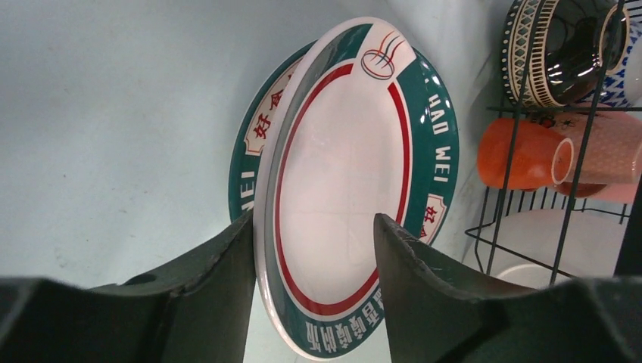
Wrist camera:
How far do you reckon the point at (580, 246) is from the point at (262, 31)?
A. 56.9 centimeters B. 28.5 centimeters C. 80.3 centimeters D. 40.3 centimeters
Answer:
B
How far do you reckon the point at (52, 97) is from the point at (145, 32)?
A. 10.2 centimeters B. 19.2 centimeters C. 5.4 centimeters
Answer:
C
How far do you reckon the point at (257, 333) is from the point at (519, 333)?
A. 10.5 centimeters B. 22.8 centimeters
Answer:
B
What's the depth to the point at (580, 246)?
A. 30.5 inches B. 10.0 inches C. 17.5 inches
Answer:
B
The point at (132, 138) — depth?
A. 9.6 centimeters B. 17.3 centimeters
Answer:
B
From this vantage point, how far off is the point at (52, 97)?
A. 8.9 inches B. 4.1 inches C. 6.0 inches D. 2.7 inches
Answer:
C
